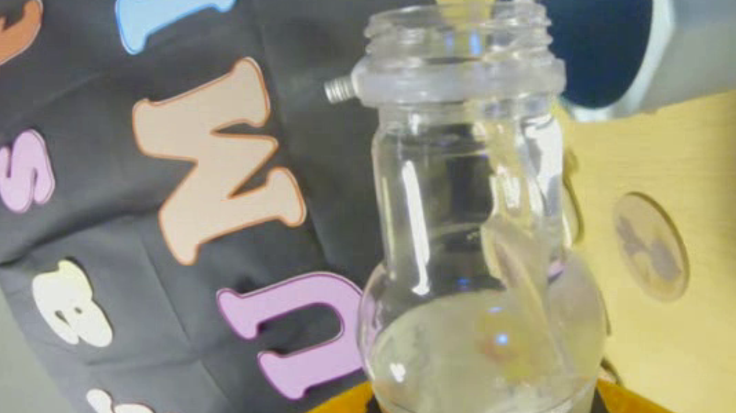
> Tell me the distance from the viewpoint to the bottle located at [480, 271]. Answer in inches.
Its depth is about 4in.
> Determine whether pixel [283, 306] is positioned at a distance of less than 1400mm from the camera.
Yes
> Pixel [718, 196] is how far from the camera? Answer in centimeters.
Its depth is about 19cm.
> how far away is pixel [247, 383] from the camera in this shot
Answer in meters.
It's roughly 0.91m from the lens.
